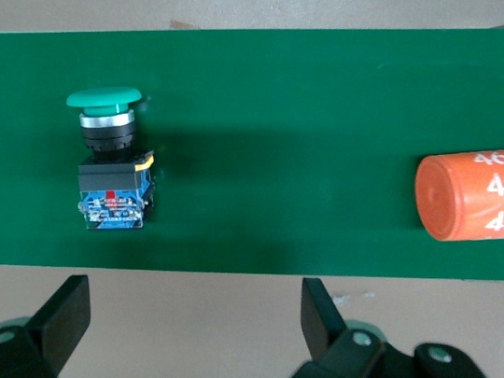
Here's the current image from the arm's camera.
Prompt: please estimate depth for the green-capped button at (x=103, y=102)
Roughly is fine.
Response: I'd estimate 19 centimetres.

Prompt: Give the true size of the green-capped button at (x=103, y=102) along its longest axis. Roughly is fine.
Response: around 4 centimetres

